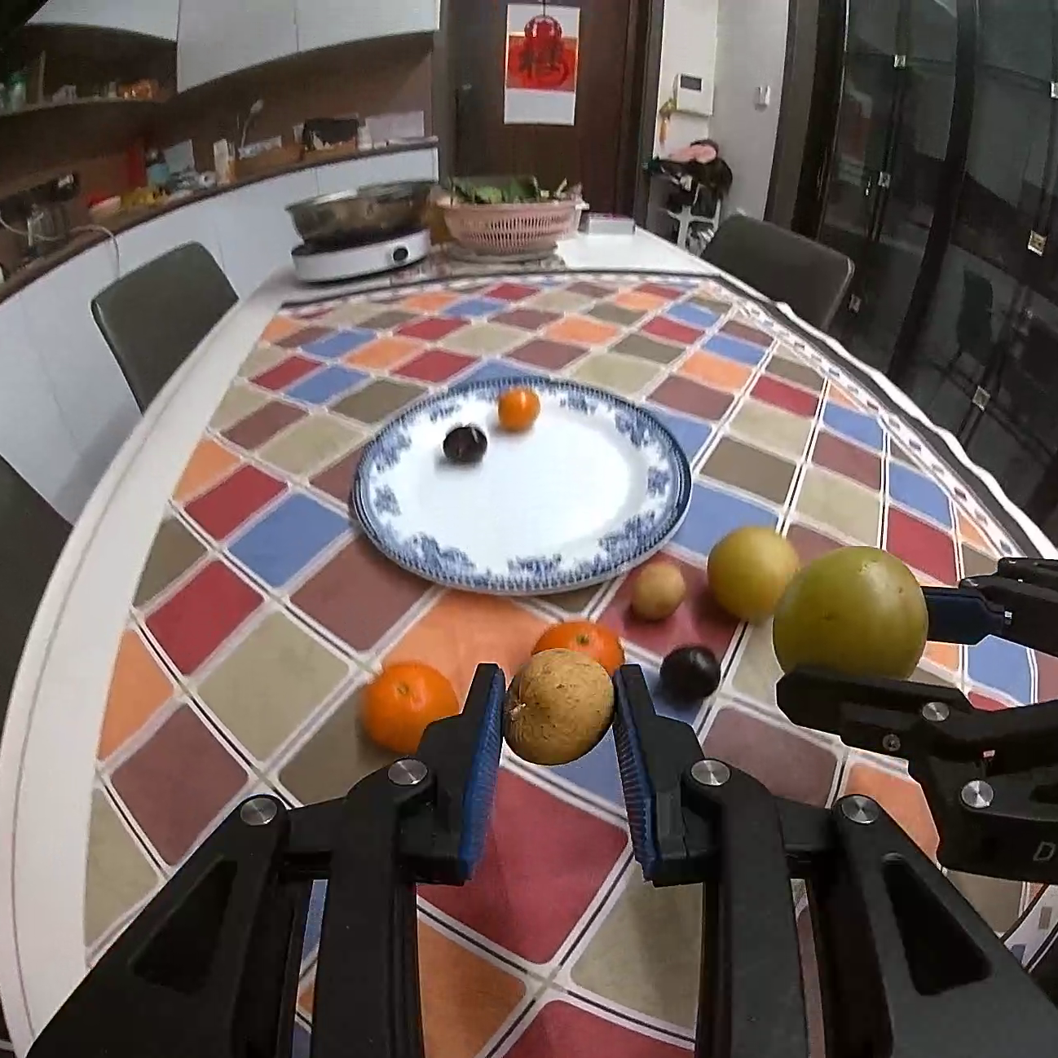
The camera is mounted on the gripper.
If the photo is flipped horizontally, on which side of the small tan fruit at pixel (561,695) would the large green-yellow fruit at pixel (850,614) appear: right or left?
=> Left.
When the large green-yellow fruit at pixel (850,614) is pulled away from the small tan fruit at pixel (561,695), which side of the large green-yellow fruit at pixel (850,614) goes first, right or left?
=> Right.
